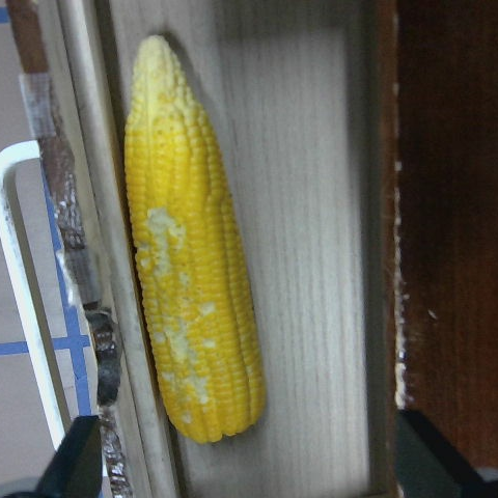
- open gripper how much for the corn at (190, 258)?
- About 0.045 meters, judging by the image.
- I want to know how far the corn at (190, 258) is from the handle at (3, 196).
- About 0.084 meters, straight-line.
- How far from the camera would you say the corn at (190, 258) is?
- Around 0.202 meters.
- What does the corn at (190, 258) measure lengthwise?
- Somewhere around 0.180 meters.
